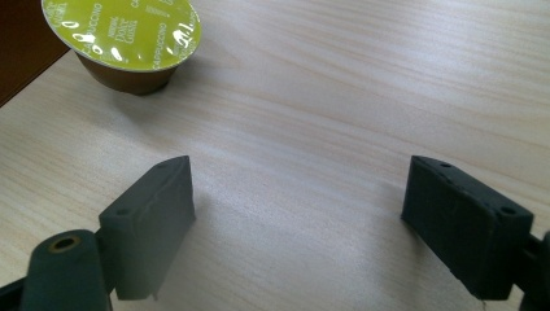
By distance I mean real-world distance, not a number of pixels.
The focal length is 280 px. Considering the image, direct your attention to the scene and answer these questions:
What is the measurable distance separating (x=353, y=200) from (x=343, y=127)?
0.109 feet

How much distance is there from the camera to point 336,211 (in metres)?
0.106

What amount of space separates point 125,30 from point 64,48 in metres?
0.062

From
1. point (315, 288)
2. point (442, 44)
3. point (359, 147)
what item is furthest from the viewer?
point (442, 44)

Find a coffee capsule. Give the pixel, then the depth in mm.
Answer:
[130, 39], 109 mm

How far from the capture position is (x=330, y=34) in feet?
0.498

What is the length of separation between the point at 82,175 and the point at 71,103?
4.1cm

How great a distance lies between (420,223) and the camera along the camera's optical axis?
0.271 ft

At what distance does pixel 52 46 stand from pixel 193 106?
80 mm

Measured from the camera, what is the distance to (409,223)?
100 mm

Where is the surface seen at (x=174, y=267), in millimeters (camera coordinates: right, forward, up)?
(-35, 97, -39)

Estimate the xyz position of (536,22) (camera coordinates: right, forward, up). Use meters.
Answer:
(0.144, 0.155, 0.073)

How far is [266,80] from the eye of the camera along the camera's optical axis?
13.7 cm

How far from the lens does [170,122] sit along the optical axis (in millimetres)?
126

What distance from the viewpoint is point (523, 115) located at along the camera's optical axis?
0.126 m

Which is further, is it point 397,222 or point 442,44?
point 442,44

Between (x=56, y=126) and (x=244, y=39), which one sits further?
(x=244, y=39)

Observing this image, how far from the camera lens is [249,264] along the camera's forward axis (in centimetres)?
9.7
